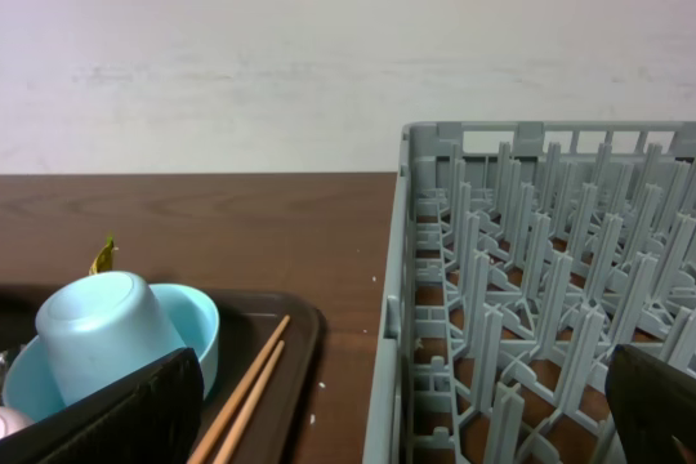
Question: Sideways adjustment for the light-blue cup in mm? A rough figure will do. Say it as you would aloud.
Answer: One hundred sixty-six millimetres left.

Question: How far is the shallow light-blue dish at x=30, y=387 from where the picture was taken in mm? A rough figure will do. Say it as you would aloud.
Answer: Two hundred forty-nine millimetres.

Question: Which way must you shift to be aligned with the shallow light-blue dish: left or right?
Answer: Left.

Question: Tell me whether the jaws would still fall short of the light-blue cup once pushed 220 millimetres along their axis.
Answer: No.

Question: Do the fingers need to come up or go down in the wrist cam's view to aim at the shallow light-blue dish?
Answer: Down.

